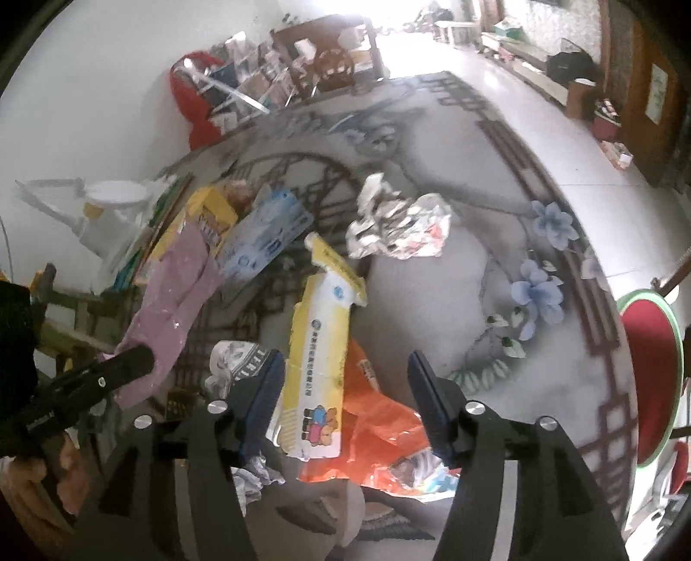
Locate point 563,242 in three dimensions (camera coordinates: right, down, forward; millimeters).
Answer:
(217, -48, 197)

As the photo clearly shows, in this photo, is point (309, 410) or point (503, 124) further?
point (503, 124)

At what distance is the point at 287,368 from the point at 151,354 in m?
0.087

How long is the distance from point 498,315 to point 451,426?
156mm

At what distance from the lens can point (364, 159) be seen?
329 mm

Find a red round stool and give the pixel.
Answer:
[651,375]

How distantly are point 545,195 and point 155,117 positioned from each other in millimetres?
1112

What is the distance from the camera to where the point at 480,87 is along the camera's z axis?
1697mm

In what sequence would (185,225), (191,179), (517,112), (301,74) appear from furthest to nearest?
(517,112) > (301,74) > (191,179) > (185,225)

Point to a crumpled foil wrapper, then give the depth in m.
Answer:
(397, 225), 0.197 m

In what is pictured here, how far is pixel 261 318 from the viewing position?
26.0cm

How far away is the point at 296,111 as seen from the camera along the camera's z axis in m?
0.484

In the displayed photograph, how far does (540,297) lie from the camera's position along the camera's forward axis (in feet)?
0.608

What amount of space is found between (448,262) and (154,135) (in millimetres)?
1002

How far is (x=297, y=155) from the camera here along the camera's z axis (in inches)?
15.12

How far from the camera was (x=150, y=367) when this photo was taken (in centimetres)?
12.5

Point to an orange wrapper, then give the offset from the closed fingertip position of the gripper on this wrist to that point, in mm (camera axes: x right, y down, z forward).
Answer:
(380, 427), offset (18, 39, 3)

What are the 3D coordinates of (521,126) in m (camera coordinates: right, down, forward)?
(1.269, -1.188, 1.326)

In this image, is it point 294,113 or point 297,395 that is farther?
point 294,113

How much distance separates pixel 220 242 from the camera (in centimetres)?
27.1
